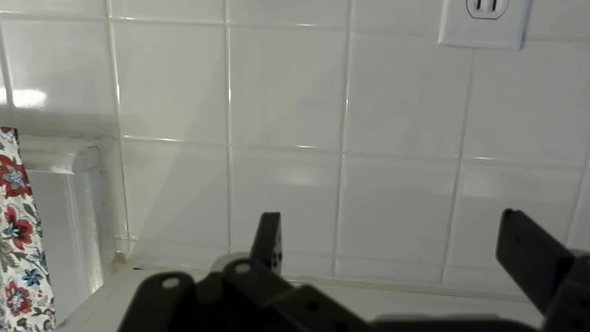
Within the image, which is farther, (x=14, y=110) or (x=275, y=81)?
(x=14, y=110)

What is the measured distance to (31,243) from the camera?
1.299 ft

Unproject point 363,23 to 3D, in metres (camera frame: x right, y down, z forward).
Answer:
(0.058, -0.121, 0.345)

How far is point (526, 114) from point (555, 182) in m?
0.073

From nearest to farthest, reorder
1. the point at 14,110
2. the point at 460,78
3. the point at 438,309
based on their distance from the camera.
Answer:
the point at 460,78, the point at 438,309, the point at 14,110

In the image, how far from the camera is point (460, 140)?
1.189ft

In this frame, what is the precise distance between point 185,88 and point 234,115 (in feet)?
0.169

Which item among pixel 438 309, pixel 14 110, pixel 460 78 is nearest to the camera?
pixel 460 78

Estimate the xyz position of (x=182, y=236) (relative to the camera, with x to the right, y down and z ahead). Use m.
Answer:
(-0.117, 0.074, 0.431)

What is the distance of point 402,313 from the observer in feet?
1.262

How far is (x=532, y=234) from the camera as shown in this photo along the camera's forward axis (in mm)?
131

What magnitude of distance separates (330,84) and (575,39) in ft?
0.667

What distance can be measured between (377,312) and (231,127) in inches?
8.89

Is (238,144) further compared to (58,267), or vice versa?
(58,267)

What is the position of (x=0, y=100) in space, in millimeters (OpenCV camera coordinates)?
(-291, -65, 418)

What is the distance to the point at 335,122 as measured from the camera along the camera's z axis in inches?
14.70

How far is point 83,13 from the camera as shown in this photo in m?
0.382

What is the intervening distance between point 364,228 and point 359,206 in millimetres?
24

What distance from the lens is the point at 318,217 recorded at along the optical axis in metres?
0.405

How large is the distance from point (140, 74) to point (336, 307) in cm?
35.6

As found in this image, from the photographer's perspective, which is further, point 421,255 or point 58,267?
point 58,267

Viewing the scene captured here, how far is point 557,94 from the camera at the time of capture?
0.338 meters

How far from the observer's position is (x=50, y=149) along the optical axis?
0.390 metres
